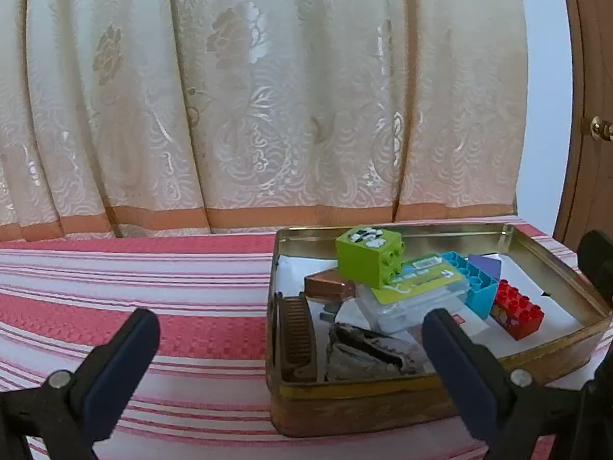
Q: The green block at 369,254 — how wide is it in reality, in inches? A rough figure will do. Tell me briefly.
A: The green block at 369,254 measures 2 in across.
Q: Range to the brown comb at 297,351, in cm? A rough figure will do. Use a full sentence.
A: The camera sees the brown comb at 297,351 at a depth of 20 cm.
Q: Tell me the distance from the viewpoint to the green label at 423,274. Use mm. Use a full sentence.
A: In camera coordinates, the green label at 423,274 has a depth of 223 mm.
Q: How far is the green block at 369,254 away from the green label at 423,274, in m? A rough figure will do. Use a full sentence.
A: The distance separating the green block at 369,254 and the green label at 423,274 is roughly 0.05 m.
